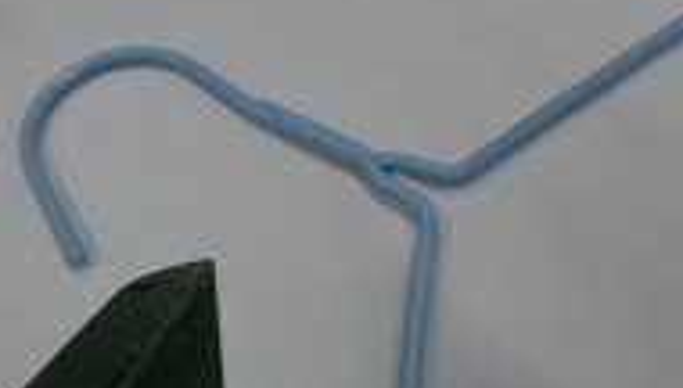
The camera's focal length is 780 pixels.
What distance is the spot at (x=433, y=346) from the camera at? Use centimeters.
15.5 cm
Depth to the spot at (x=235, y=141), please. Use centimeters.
18.7 cm
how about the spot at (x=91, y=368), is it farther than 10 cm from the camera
no
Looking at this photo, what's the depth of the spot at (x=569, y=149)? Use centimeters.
17.9 cm
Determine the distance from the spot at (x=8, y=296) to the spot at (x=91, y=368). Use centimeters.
10.7 cm
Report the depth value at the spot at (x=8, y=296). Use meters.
0.169 m
